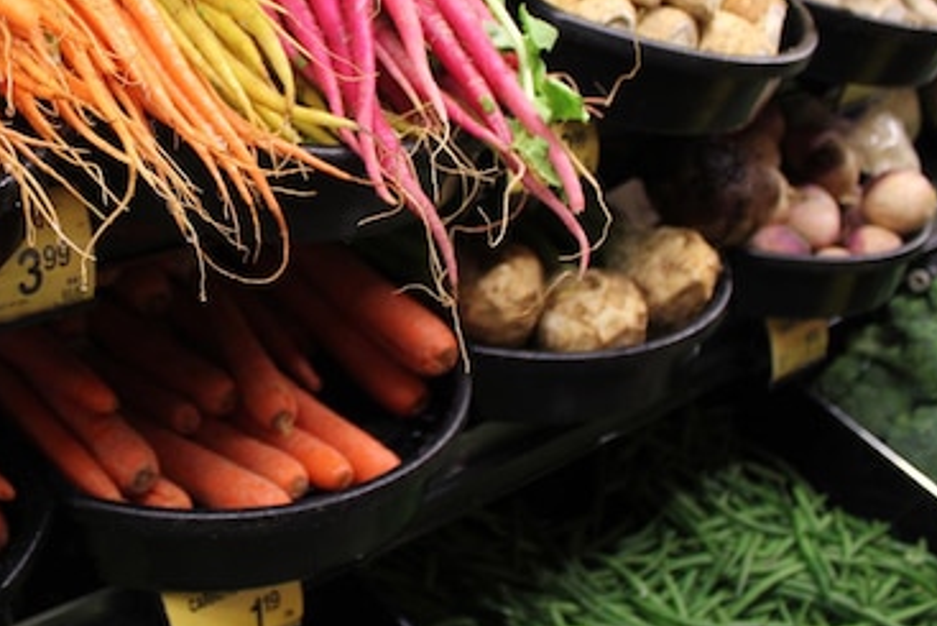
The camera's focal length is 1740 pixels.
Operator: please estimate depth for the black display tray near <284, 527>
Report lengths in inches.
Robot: 48.5 inches
